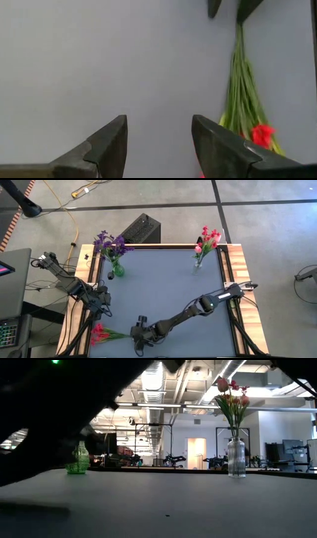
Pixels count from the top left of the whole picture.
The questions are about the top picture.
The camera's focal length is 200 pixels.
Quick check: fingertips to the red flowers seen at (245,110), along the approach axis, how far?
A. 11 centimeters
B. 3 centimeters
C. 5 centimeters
A
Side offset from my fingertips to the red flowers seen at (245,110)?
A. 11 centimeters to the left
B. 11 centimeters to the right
B
